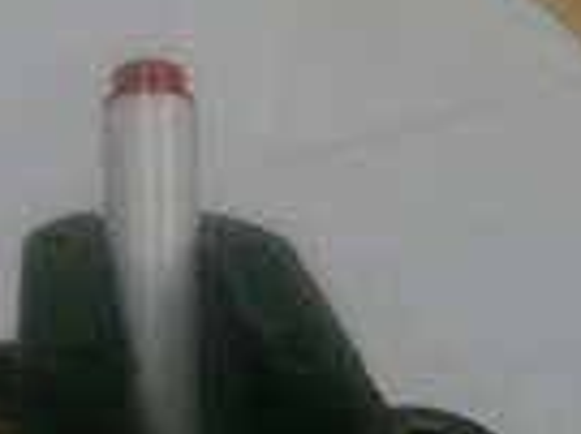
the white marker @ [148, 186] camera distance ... 9.6 cm
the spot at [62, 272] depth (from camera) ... 9.0 cm
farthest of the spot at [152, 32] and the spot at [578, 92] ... The spot at [578, 92]
